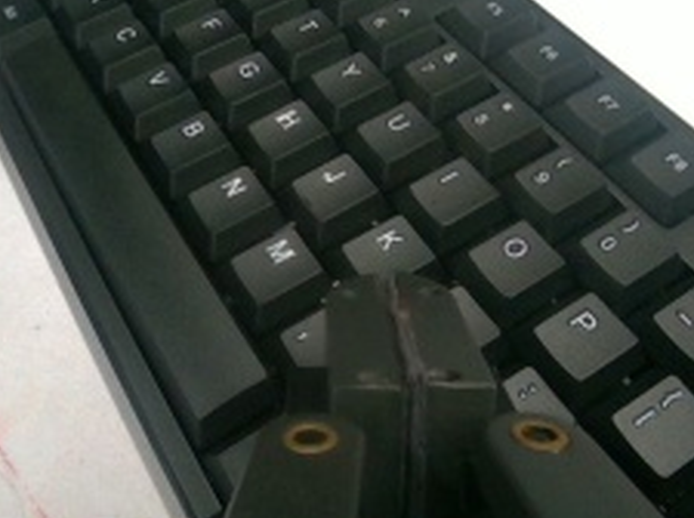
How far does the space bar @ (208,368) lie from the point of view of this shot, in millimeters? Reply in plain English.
The range from the camera to the space bar @ (208,368) is 119 millimeters.
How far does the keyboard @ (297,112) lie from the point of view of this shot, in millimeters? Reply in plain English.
The range from the camera to the keyboard @ (297,112) is 146 millimeters.
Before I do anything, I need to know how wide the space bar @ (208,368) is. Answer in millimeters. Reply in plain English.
The real-world width of the space bar @ (208,368) is close to 17 millimeters.
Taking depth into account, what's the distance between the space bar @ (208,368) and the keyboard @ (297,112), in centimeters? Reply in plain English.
Measured in 3D, the distance from the space bar @ (208,368) to the keyboard @ (297,112) is 6 centimeters.
